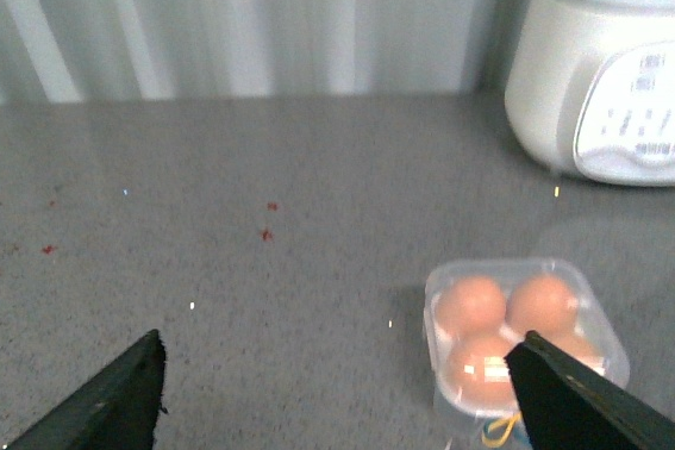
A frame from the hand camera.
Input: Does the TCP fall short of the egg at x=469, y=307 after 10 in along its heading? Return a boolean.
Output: False
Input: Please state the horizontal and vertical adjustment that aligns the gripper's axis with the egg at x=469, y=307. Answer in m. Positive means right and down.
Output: 0.10, 0.10
